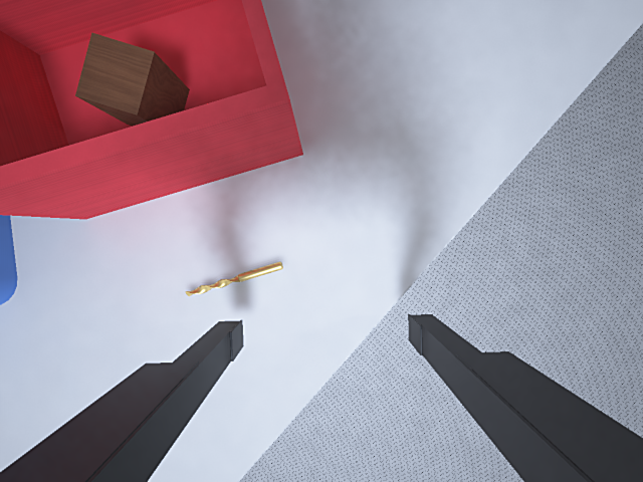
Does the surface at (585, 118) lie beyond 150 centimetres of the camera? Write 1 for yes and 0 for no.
0
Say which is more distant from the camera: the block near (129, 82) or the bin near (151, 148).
It's the block.
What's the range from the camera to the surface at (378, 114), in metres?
The surface at (378, 114) sits about 0.176 metres away.
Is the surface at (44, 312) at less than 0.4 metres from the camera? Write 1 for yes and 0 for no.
1
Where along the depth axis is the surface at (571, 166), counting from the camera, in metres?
I'd estimate 0.920 metres.
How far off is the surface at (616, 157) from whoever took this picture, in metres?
Approximately 0.918 metres.
